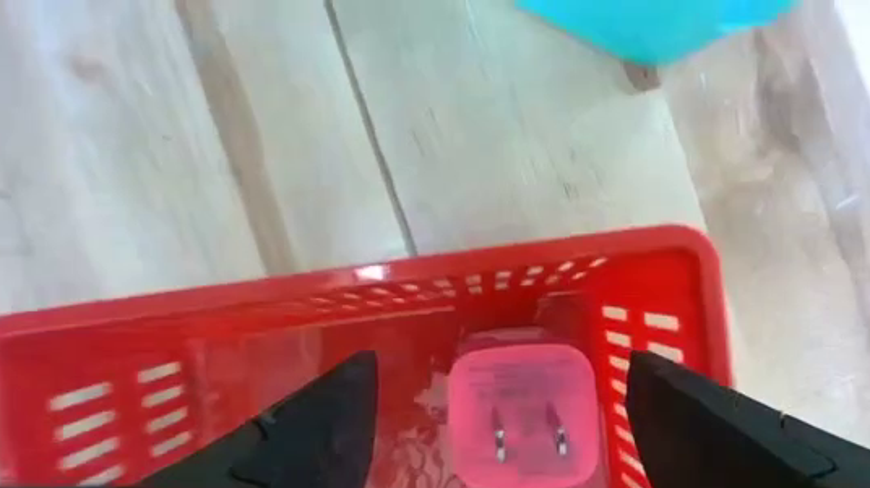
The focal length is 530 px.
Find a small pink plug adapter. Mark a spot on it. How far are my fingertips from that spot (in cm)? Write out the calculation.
Where the fingertips would meet: at (514, 377), depth ≈ 10.9 cm
Small pink plug adapter: at (523, 417), depth ≈ 12.3 cm
Forward = object depth - fingertip depth = 12.3 - 10.9 = 1.4 cm
Right of the fingertips ≈ 0.4 cm
Down from the fingertips ≈ 1.2 cm
Total distance = √(forward² + right² + down²) = √(1.4² + 0.4² + 1.2²) = 1.9 cm
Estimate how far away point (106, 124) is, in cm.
16.3
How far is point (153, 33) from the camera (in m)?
0.161
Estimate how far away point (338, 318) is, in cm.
15.5
